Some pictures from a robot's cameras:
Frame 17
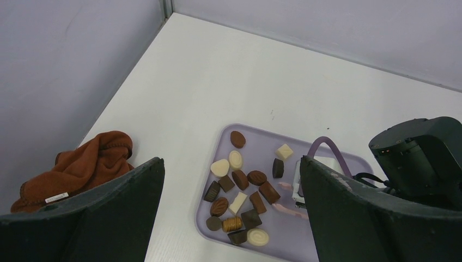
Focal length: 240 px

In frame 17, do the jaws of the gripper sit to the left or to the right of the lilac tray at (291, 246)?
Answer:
left
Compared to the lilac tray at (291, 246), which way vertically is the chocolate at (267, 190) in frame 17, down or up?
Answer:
up
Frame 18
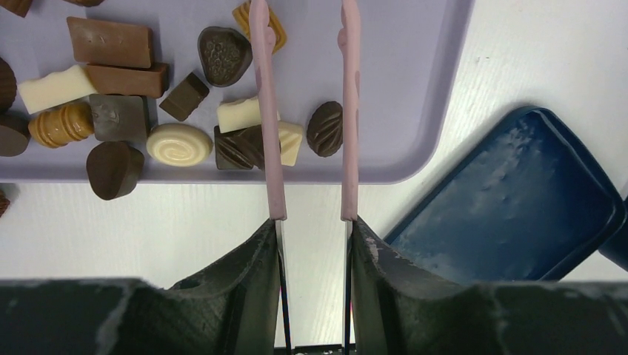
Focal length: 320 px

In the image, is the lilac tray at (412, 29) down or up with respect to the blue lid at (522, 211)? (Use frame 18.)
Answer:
up
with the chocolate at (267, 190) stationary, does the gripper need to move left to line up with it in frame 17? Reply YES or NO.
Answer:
NO.
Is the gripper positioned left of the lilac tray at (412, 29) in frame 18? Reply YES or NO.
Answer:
YES.
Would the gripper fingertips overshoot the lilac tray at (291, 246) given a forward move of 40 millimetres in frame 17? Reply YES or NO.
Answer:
YES.
